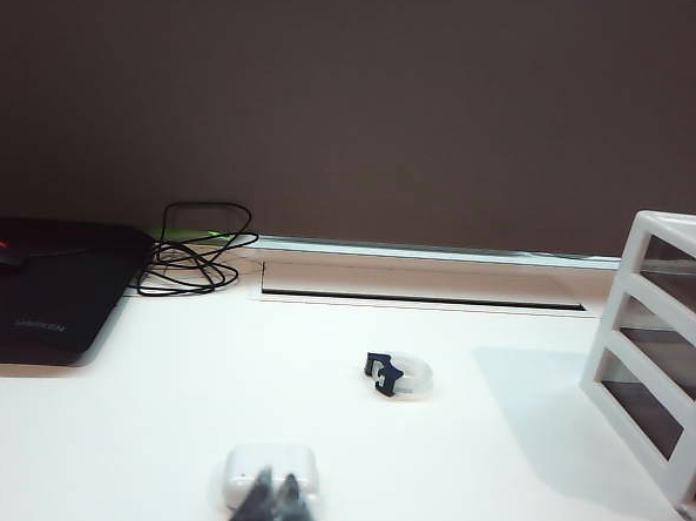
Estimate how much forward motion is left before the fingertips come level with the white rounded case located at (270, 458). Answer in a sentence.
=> The fingertips would draw even with the white rounded case located at (270, 458) after a forward move of 0.164 meters.
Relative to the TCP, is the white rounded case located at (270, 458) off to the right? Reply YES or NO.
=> NO
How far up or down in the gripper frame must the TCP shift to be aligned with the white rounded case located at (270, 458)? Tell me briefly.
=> It's 0.173 meters down.
